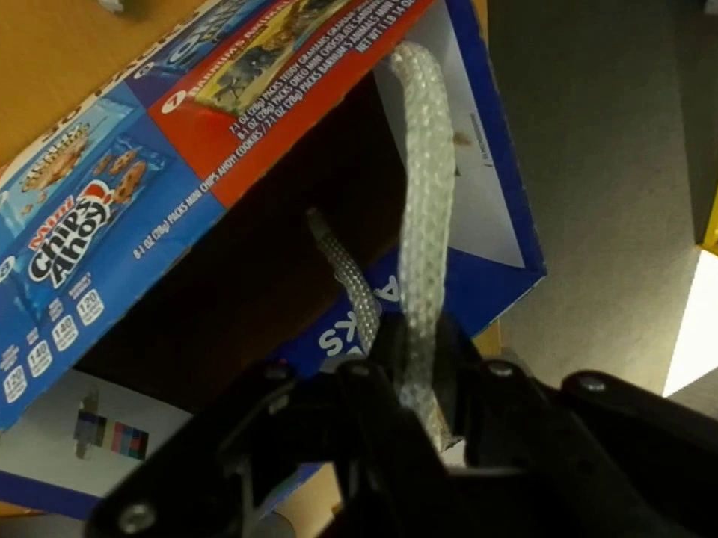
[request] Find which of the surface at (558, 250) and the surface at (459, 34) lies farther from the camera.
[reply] The surface at (558, 250) is the farther one.
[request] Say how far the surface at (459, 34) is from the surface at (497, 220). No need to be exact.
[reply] Around 0.1 m.
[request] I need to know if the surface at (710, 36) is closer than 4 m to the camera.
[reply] Yes
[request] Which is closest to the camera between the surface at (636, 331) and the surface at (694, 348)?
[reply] The closer one is the surface at (636, 331).
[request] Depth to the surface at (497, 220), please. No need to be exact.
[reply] Roughly 0.3 m from the viewpoint.
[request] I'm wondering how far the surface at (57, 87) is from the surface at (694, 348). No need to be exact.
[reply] Approximately 3.7 m.
